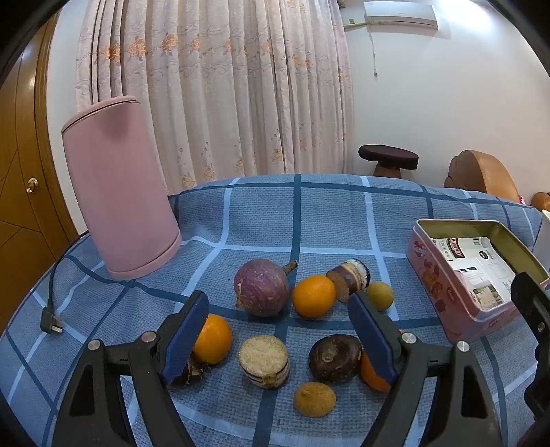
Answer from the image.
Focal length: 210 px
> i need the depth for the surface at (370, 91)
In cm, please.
Its depth is about 182.2cm.
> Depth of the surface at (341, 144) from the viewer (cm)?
The camera is 205.4cm from the surface at (341, 144).
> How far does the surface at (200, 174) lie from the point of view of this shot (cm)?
It's roughly 99.9cm from the lens.
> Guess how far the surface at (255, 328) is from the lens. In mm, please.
I'd estimate 174mm.
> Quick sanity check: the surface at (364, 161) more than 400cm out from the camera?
nope
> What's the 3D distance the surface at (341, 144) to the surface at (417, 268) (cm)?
approx 218.2cm
